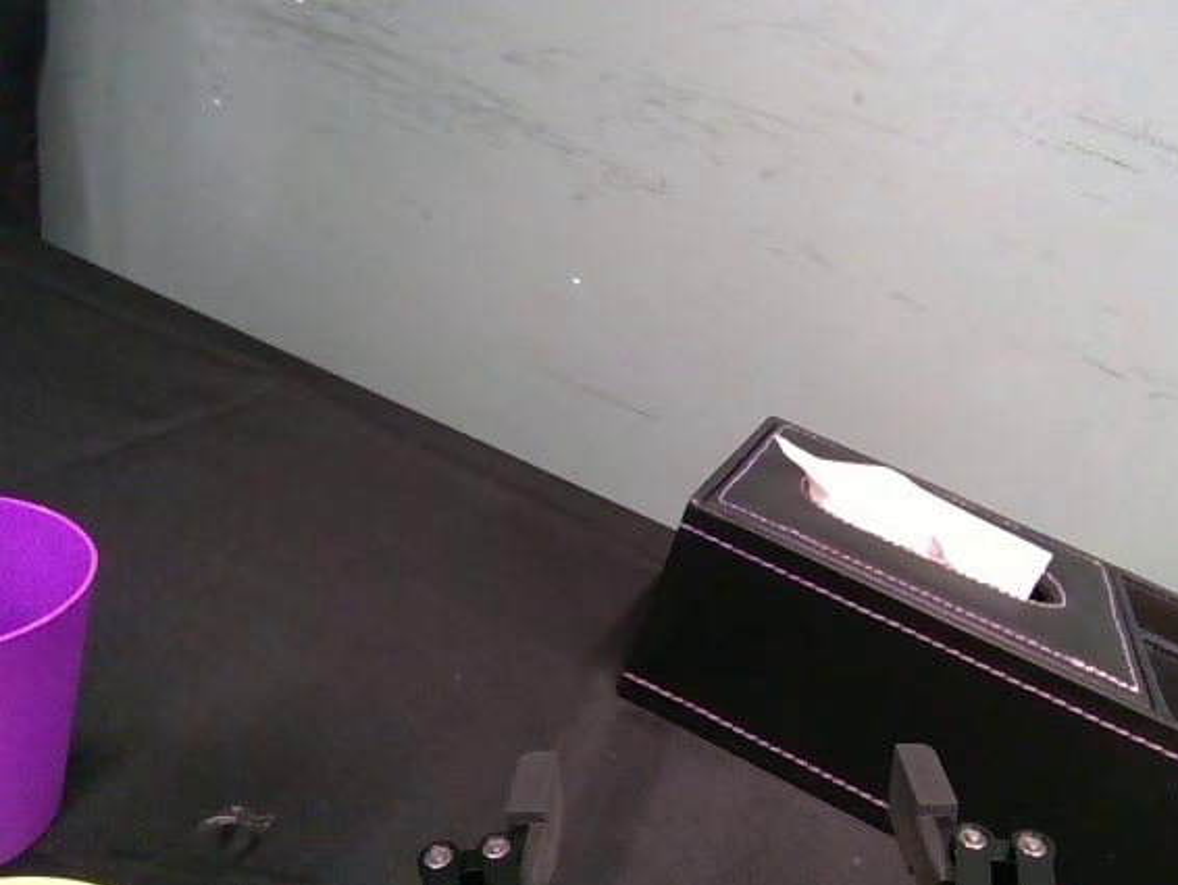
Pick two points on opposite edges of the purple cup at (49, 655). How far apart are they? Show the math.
Physical size: about 8.7 cm
Edge pixels: (49, 509), (49, 827)
Size in pixels = 827 - 509 = 318 px
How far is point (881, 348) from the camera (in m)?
0.652
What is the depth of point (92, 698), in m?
0.260
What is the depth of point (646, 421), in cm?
74.4
